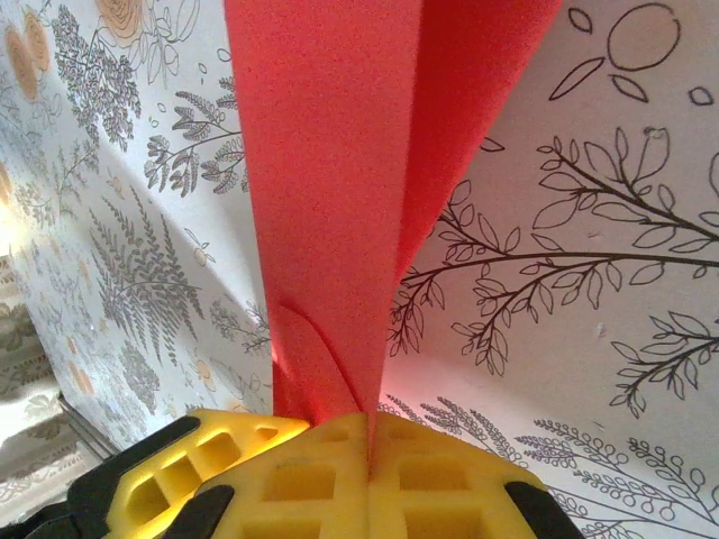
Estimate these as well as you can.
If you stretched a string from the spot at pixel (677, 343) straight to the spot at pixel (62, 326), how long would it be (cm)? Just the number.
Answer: 50.0
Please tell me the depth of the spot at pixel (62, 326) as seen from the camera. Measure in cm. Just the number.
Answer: 42.8
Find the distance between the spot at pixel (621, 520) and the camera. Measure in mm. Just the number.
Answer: 90
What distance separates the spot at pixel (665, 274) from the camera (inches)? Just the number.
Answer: 2.8
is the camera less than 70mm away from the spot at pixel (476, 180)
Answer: no
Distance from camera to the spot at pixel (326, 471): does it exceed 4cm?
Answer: yes
